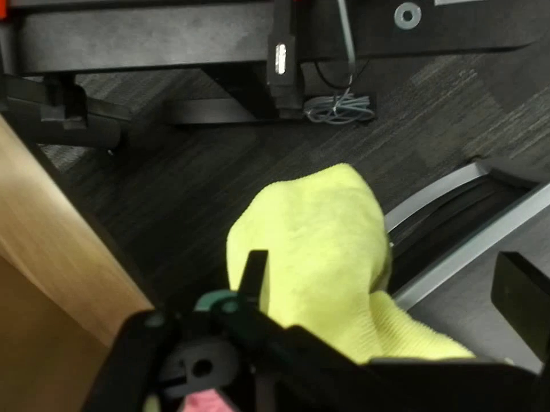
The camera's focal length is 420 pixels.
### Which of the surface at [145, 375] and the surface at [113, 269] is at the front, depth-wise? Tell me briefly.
The surface at [145, 375] is closer.

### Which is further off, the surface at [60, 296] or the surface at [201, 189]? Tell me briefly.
The surface at [201, 189] is further away.

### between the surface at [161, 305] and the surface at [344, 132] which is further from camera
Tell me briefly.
The surface at [344, 132] is deeper.

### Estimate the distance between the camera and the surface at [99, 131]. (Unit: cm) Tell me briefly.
Maybe 116.7 cm.

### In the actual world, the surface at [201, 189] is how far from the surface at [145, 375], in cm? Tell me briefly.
Around 125.2 cm.

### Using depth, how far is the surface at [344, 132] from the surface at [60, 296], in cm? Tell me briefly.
Just about 90.1 cm.

